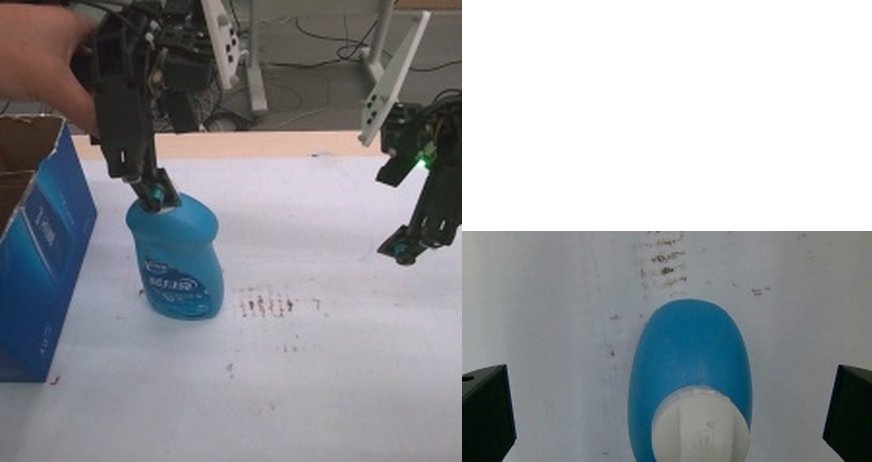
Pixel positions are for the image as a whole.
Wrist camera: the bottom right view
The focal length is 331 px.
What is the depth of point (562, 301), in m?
0.289
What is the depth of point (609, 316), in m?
0.290
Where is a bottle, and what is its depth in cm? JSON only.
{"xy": [690, 407], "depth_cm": 10.6}
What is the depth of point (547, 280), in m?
0.286
